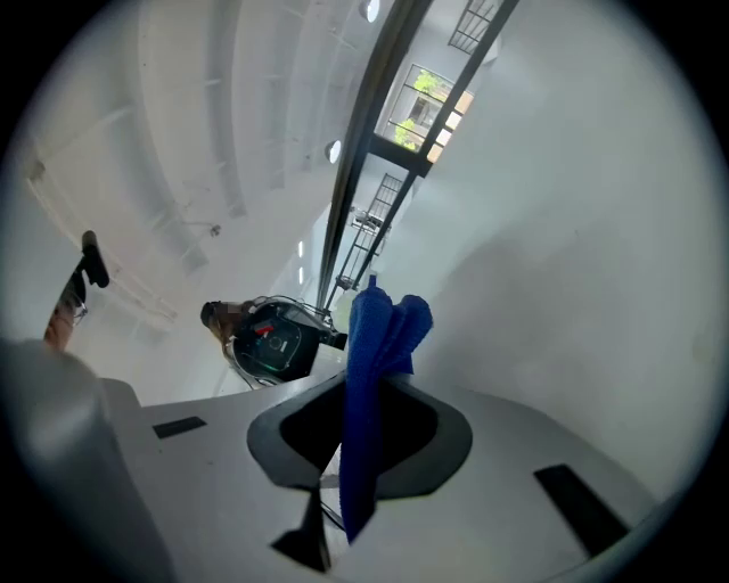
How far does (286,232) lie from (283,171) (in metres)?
1.777

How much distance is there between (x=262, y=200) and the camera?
3.591 metres

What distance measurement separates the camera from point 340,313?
57.3cm

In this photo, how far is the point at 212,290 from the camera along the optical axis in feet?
9.057

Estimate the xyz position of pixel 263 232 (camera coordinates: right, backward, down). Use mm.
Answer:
(-2464, -3744, -1384)

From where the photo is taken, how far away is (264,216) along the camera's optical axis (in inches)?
146.51

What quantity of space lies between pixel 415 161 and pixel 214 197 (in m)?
3.924

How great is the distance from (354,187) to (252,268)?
3907 mm

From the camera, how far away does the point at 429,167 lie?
0.469 meters

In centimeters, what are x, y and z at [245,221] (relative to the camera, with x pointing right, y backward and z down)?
(-269.4, -329.0, -154.0)

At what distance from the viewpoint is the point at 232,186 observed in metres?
2.761

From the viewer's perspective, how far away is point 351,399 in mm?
90

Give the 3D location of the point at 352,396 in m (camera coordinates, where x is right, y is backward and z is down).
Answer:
(-0.007, -0.090, 0.063)

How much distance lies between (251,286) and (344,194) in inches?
151.74

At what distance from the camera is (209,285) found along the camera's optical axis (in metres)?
2.695

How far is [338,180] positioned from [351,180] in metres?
0.046

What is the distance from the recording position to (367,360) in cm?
9.6
